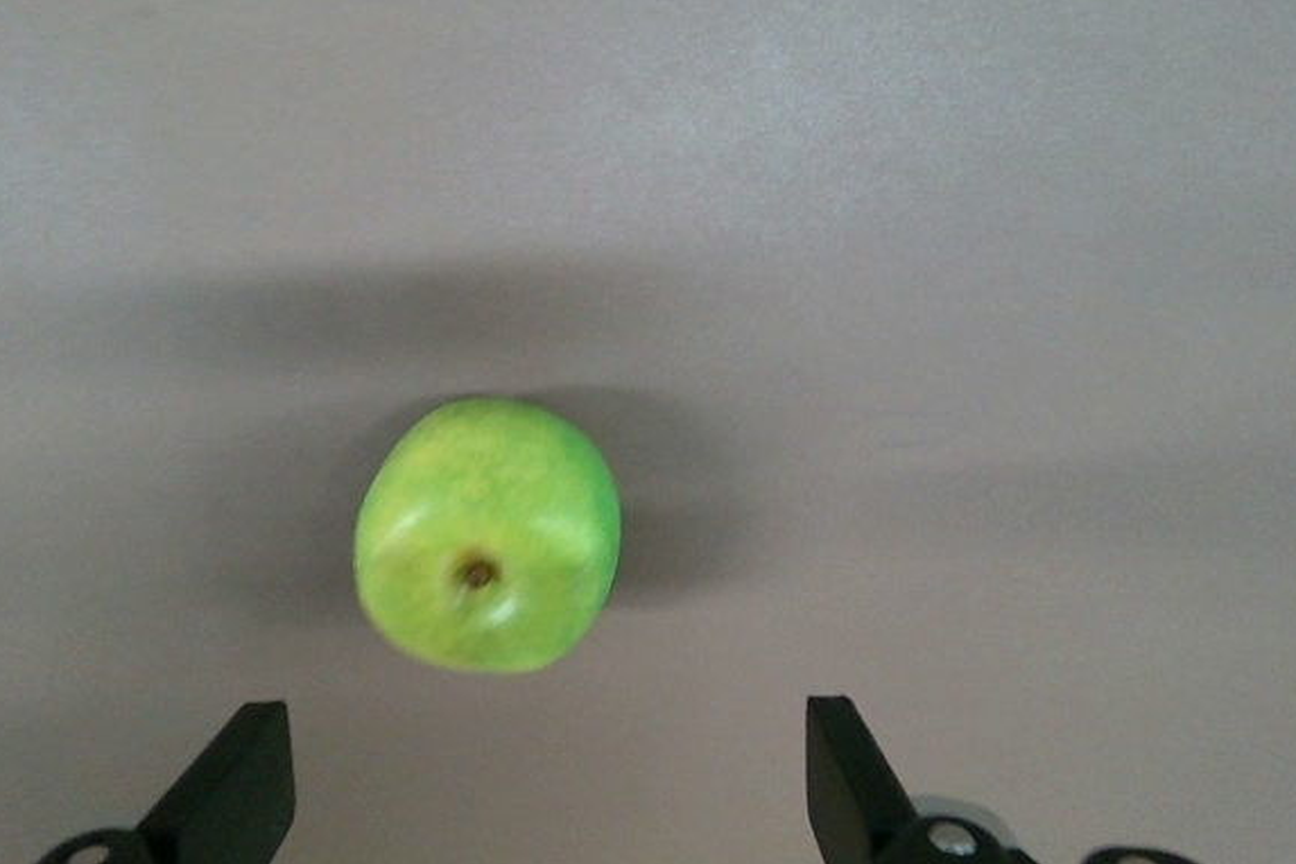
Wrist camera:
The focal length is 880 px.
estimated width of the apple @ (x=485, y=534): 8 centimetres
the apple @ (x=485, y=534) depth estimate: 24 centimetres
